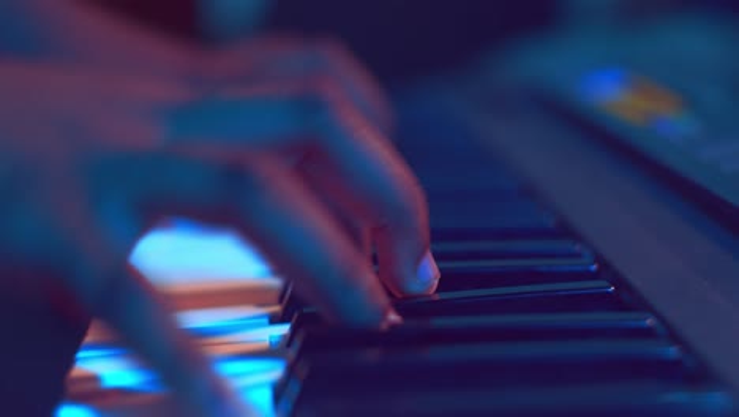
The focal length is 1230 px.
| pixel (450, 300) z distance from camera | 28 centimetres |
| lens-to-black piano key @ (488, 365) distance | 26 centimetres |
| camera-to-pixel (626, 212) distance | 33 centimetres |
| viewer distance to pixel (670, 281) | 28 centimetres |
